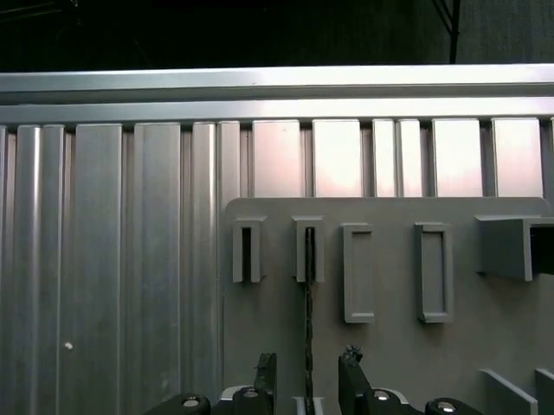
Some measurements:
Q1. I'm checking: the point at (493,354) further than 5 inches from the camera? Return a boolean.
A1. true

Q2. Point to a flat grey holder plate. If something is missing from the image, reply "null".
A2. (389,362)

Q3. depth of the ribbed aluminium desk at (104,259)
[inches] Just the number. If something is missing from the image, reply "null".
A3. 8.8

